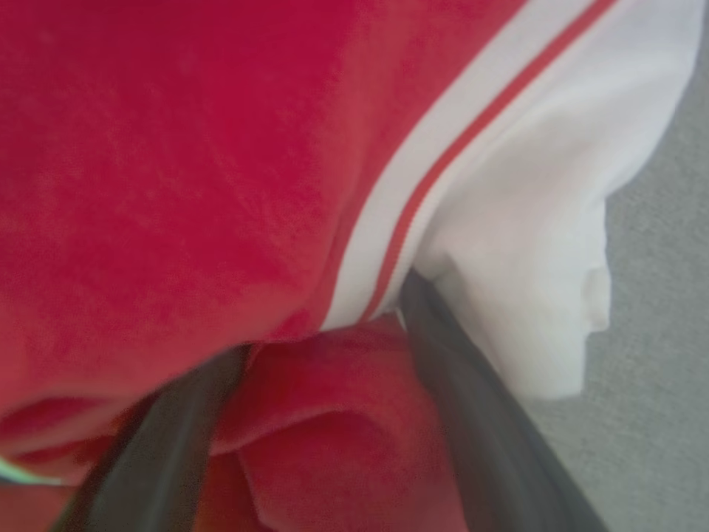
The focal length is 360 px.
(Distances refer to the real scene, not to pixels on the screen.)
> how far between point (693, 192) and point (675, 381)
roughly 5.6 centimetres
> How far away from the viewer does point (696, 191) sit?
roughly 10.0 centimetres
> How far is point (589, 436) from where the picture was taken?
roughly 10.1 centimetres
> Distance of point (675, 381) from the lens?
roughly 10.8 centimetres
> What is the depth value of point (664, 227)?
roughly 9.9 centimetres
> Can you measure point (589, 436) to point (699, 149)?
roughly 8.6 centimetres
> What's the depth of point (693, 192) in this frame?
roughly 10.0 centimetres
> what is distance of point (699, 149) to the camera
roughly 9.8 centimetres
